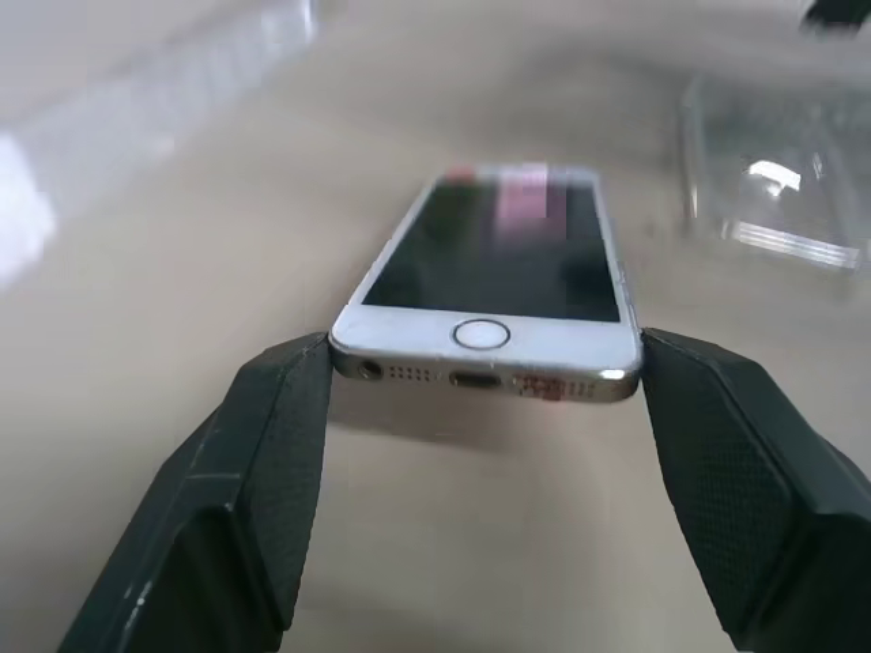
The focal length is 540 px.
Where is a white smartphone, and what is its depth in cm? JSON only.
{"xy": [494, 291], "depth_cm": 11.6}
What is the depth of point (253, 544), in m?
0.061
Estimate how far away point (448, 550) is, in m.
0.098
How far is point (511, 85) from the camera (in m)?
0.244
